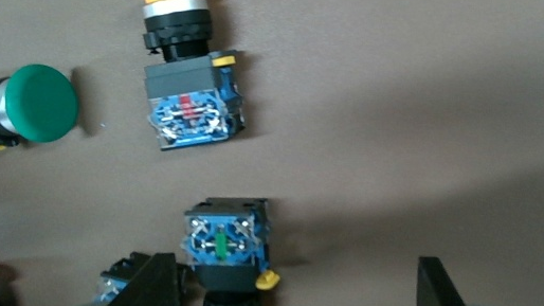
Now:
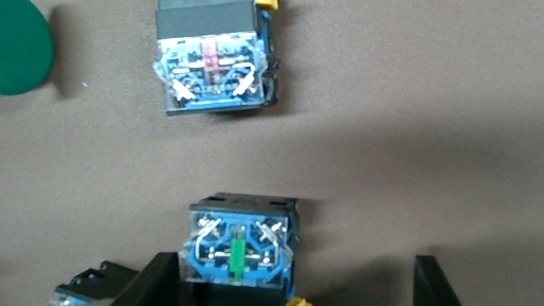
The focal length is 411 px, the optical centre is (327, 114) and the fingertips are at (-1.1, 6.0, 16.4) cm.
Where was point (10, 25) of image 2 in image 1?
[45, 93]
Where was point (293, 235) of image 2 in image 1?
[263, 226]
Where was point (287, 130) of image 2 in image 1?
[254, 148]
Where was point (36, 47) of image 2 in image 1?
[65, 103]
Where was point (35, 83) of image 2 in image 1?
[67, 129]
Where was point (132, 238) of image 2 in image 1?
[151, 234]
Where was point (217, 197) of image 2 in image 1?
[207, 202]
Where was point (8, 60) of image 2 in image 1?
[47, 118]
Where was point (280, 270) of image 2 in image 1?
[251, 253]
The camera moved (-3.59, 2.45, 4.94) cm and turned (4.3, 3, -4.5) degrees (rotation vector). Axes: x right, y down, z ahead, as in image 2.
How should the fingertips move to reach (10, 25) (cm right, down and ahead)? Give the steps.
In image 1: (45, 93)
Lens distortion: small
Corrected for the turn = (45, 93) rotated by (-4.3, -3, 4.5) degrees = (15, 100)
Disparity in y = 100 - 25 = 75 px
Pixels from centre = 100 - 114 = -14 px
Depth = (focal length * move down - pixels from centre * move ahead) / disparity = (411 * 2.45 - (-14) * 4.94) / 75 = (1006.95 - (-69.16)) / 75 = 1076.11 / 75 = 14.3 cm
Right of the camera ≈ -11.2 cm
Down from the camera ≈ -3.2 cm
From the fingertips = (right, down, depth) - fingertips = (-11.2, -3.2, 14.3) - (-1.1, 6.0, 16.4) = (-10.1, -9.2, -2.1) cm
Between the fingers? no
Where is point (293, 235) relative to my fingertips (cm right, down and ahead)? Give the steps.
In image 1: (263, 226)
Lens distortion: small
Corrected for the turn = (263, 226) rotated by (-4.3, -3, 4.5) degrees = (229, 255)
Disparity in x = 229 - 293 = -64 px
Pixels from centre = 229 - 327 = -98 px
Depth = (focal length * move right - pixels from centre * move ahead) / disparity = (411 * (-3.59) - (-98) * 4.94) / (-64) = (-1475.49 - (-484.12)) / (-64) = -991.37 / (-64) = 15.5 cm
Right of the camera = (x - centre x) * depth / focal length = (293 - 327) * 15.5 / 411 = -1.3 cm
Down from the camera = (y - centre y) * depth / focal length = (235 - 114) * 15.5 / 411 = 4.6 cm
From the fingertips = (right, down, depth) - fingertips = (-1.3, 4.6, 15.5) - (-1.1, 6.0, 16.4) = (-0.2, -1.4, -0.9) cm
Between the fingers? maybe
